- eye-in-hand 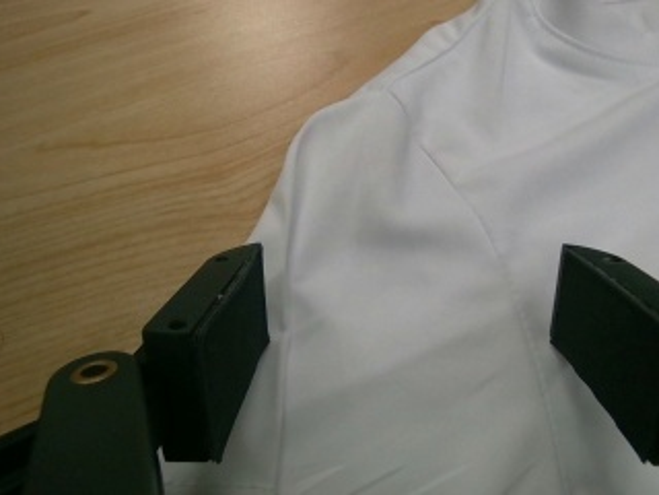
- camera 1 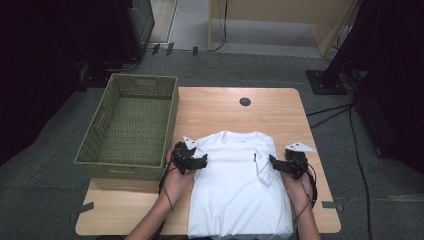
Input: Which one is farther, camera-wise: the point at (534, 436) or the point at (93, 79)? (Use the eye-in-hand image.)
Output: point at (93, 79)
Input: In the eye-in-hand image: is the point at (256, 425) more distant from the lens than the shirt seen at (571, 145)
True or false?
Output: False.
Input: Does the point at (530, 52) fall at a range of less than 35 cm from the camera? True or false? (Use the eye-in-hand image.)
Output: True.
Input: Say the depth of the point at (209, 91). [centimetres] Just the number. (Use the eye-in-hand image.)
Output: 14.7
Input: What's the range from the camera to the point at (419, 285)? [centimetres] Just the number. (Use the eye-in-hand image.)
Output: 11.2
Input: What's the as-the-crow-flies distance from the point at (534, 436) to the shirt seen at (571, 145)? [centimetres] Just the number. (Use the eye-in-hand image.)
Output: 8.6
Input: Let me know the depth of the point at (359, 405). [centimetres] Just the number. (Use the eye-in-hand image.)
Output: 9.9
